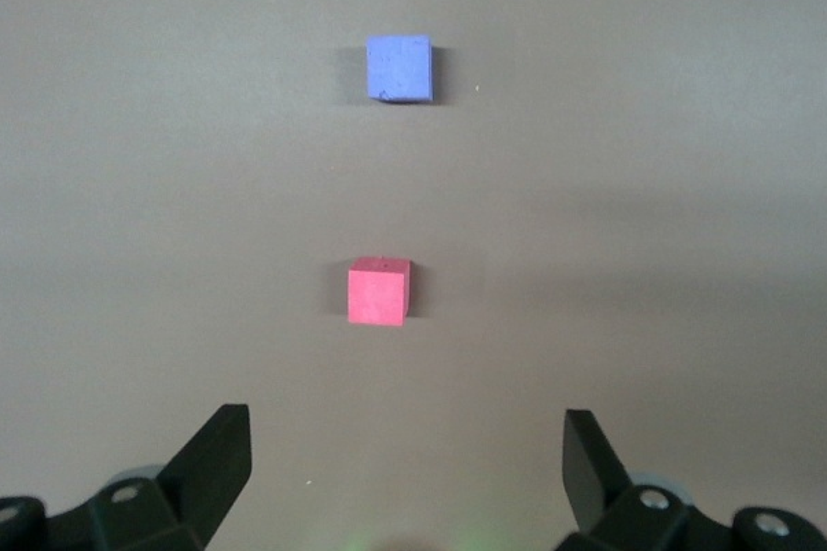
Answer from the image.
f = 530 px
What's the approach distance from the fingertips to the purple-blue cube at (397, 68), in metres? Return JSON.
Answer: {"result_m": 0.376}
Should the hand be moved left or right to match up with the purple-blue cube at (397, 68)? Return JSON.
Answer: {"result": "left"}
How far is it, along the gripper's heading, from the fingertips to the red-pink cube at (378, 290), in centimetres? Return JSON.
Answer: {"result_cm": 40.4}
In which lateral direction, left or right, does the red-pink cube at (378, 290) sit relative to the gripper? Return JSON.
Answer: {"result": "left"}
